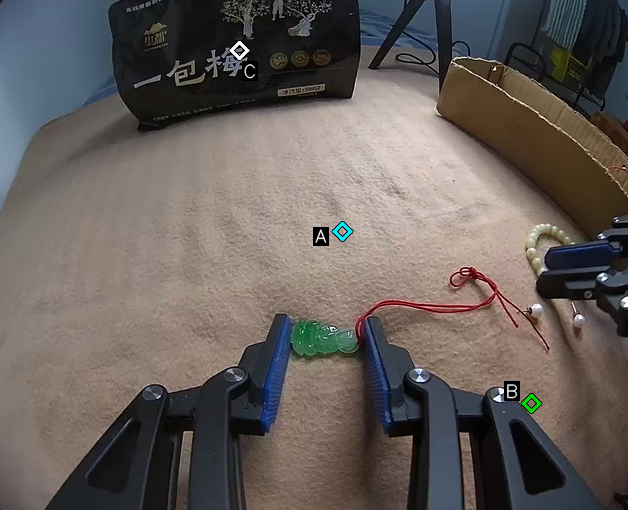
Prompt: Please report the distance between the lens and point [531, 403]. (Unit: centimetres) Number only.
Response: 9.2

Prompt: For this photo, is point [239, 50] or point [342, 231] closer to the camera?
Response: point [342, 231]

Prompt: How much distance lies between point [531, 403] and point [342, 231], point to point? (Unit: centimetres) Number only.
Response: 14.4

